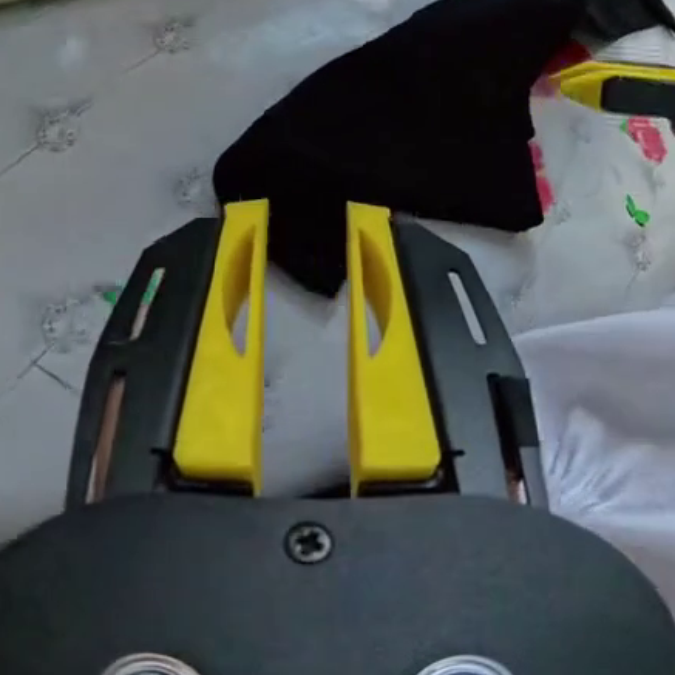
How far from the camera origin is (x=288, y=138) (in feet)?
0.828

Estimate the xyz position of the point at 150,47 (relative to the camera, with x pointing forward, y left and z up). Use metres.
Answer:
(0.238, 0.133, 0.195)

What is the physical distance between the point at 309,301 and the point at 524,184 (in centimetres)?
19.2

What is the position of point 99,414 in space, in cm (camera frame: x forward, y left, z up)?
(7.2, 4.1, -1.6)

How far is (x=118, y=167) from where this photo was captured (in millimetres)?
229

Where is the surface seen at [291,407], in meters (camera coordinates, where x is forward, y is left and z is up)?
(0.242, 0.025, -0.039)

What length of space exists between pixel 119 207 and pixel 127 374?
0.193 metres

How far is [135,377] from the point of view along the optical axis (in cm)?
7.6

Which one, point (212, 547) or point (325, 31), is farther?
point (325, 31)

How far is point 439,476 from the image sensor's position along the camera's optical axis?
7.2 cm

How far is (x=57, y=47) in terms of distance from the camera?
0.711 ft

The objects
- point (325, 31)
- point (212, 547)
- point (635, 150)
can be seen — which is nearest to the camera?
point (212, 547)

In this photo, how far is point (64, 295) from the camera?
21.5 cm

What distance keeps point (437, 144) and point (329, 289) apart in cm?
13.6

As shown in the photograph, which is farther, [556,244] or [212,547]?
[556,244]

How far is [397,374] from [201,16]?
0.315 metres

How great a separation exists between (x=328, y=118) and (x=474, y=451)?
0.252 meters

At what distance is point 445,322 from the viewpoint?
89mm

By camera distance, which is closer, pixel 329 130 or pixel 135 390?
pixel 135 390

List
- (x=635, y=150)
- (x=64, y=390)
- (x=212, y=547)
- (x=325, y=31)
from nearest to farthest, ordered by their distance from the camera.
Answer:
(x=212, y=547) < (x=64, y=390) < (x=325, y=31) < (x=635, y=150)

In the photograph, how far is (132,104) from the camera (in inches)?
9.19

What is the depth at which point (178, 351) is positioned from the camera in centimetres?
8.0

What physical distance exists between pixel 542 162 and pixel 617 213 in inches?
3.64
